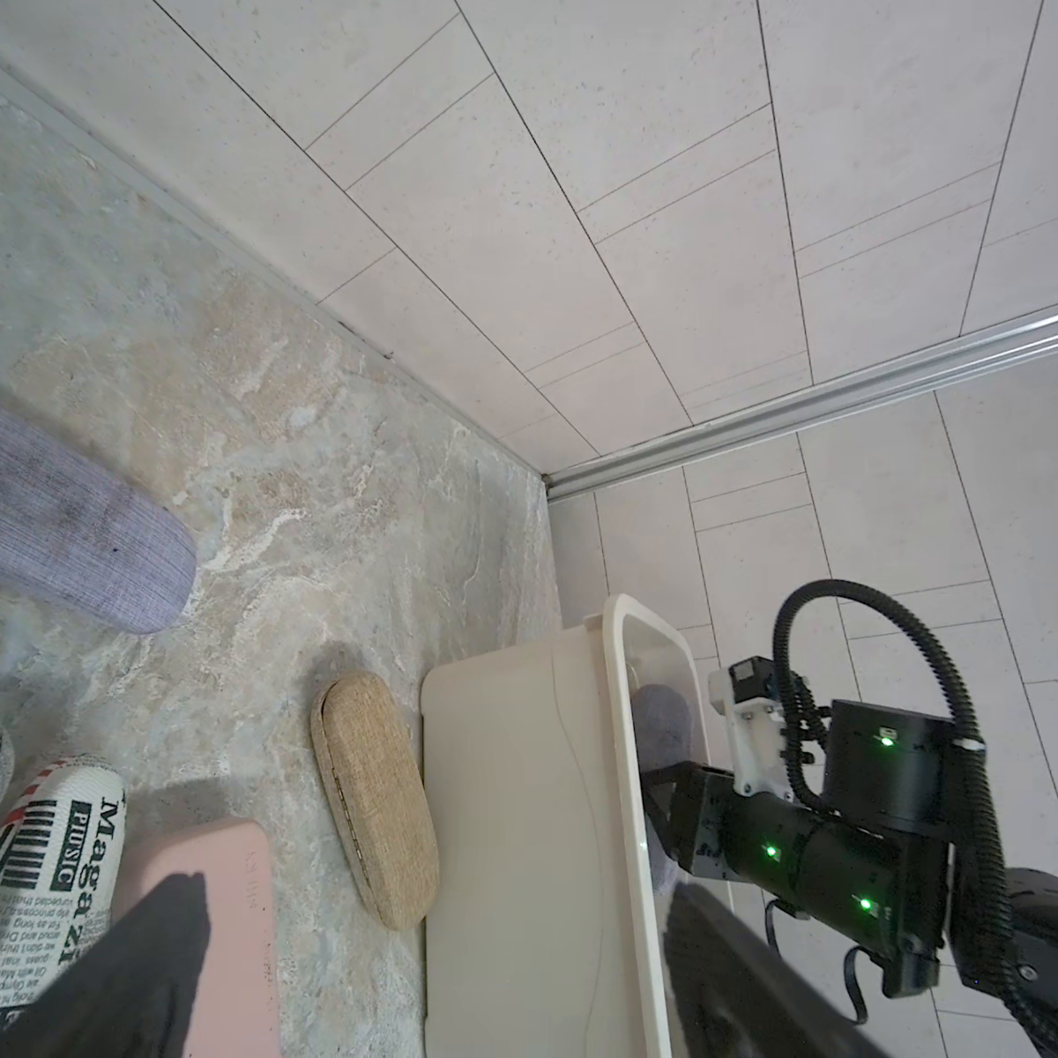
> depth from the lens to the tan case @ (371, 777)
36.3 cm
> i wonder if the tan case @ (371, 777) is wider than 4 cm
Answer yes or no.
yes
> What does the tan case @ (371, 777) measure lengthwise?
15.6 cm
